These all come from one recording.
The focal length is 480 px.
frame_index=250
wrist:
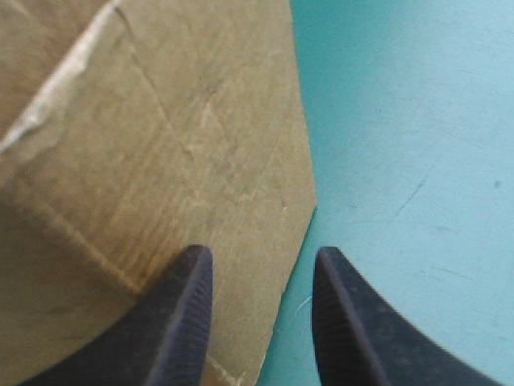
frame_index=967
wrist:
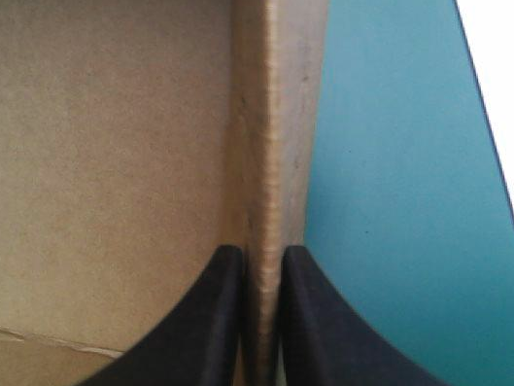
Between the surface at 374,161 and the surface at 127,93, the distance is five inches.
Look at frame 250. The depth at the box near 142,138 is four inches.
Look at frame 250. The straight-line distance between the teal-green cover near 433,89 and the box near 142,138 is nine inches.
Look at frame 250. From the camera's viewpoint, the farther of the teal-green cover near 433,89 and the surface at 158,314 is the teal-green cover near 433,89.
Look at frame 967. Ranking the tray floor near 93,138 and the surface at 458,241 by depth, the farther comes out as the surface at 458,241.
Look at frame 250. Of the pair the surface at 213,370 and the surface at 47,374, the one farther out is the surface at 213,370.
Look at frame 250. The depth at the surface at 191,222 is five inches.
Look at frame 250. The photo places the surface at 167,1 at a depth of three inches.
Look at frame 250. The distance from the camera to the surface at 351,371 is three inches.
